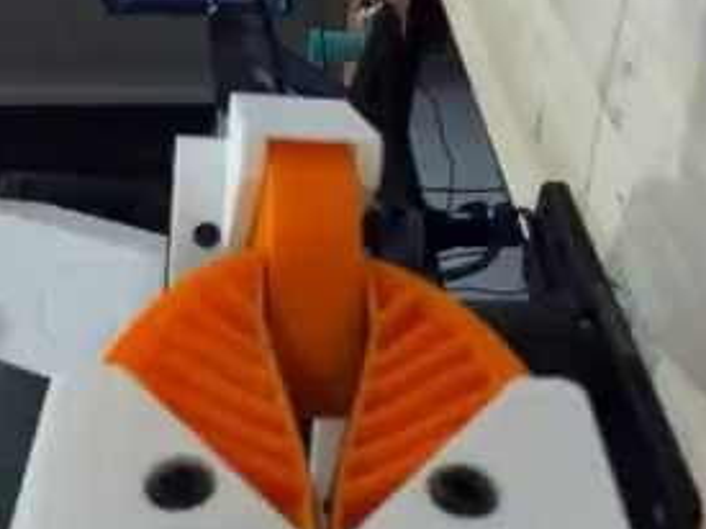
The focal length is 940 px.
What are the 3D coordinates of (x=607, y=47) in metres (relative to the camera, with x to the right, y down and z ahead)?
(0.124, -0.107, 0.465)

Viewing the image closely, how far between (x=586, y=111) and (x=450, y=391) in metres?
0.383

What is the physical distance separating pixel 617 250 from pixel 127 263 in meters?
0.251

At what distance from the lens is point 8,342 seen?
32.2 cm

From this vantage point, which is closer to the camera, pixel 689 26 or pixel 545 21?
pixel 689 26

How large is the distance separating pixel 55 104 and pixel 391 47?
190.9 centimetres

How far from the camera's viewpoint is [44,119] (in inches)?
119.97

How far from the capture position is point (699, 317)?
1.232 feet

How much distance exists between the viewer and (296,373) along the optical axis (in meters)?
0.165

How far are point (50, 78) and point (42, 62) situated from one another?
0.055m

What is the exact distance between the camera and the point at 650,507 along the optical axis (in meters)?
0.396

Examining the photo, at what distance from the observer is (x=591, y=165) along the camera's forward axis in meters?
0.486

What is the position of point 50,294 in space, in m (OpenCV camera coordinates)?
(-0.103, 0.010, 0.314)

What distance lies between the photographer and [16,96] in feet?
9.847

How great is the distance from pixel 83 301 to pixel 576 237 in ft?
0.870

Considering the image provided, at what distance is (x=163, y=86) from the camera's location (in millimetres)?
3088

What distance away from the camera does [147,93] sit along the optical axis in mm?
3085

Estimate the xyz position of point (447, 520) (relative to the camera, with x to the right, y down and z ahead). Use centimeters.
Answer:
(1.1, 2.9, 11.0)

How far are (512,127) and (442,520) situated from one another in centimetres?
54.4
